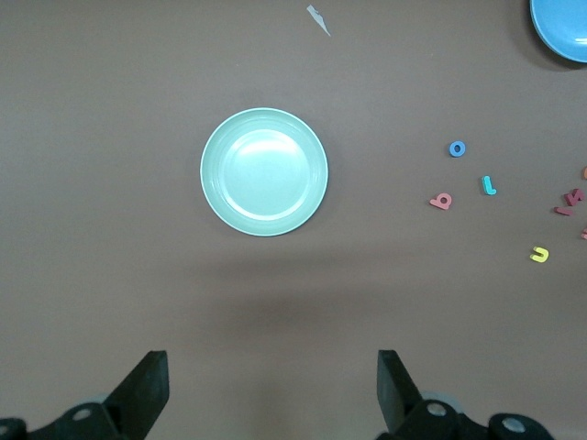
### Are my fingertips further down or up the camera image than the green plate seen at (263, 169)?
Down.

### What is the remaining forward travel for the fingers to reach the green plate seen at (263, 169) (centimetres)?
41.8 centimetres.

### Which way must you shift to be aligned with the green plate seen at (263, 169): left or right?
Left.

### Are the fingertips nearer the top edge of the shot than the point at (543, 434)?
Yes.

